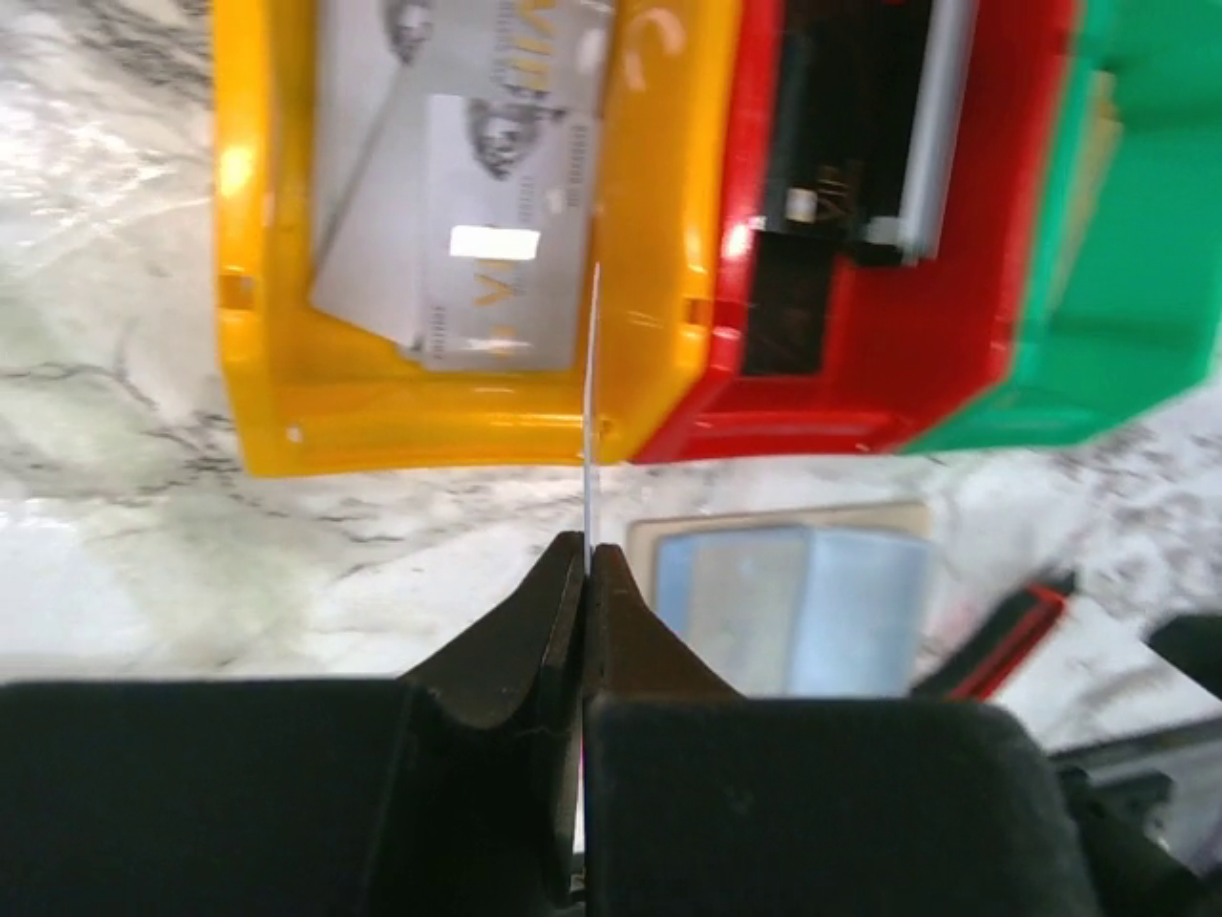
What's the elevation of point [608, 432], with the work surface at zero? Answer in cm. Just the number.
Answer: 4.6
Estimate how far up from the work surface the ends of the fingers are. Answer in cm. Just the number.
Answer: 13.2
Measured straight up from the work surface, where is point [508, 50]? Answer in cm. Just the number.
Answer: 2.2
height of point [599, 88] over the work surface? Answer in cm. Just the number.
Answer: 2.1
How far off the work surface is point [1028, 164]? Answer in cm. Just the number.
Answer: 8.0
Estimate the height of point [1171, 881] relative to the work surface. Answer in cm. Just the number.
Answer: 6.7
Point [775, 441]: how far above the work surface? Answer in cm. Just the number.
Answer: 3.6
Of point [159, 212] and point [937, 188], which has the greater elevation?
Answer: point [937, 188]
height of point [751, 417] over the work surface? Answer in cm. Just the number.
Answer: 4.6
